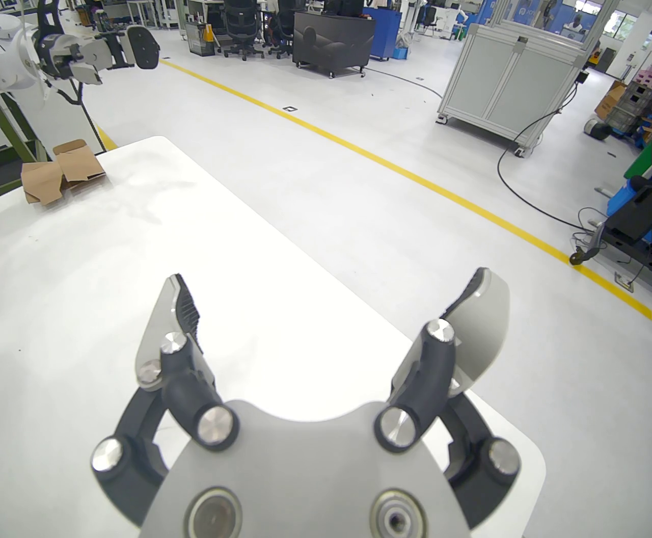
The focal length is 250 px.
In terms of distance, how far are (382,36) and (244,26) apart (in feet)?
7.072

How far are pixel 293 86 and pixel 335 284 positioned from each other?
312.9 cm

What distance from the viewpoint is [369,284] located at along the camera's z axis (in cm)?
114.7

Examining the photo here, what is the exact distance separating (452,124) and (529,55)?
33.92 inches

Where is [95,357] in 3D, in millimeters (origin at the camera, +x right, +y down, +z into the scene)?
(-288, 133, 304)

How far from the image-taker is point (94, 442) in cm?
24.9

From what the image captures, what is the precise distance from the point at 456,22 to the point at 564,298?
647.2 cm

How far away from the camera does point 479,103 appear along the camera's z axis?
2163mm

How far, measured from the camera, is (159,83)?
2.555m

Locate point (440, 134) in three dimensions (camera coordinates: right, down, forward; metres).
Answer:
(1.245, -1.217, 2.342)

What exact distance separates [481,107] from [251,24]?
3.157 meters

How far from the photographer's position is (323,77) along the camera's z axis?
10.209 feet

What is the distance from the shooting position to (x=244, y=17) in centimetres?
306.1

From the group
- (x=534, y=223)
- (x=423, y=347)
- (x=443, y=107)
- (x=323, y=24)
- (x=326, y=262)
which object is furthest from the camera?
(x=323, y=24)

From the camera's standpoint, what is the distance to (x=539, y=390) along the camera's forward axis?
874 mm

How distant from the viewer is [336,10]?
2.908 metres

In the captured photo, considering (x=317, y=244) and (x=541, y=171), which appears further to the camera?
(x=541, y=171)

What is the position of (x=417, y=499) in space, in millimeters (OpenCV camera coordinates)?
(23, 53, 48)

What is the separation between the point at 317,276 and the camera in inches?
15.95

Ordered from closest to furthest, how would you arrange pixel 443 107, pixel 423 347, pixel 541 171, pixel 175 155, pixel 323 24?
pixel 423 347 < pixel 175 155 < pixel 541 171 < pixel 443 107 < pixel 323 24

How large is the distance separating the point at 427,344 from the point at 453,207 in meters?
1.784

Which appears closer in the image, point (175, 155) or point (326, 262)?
point (175, 155)
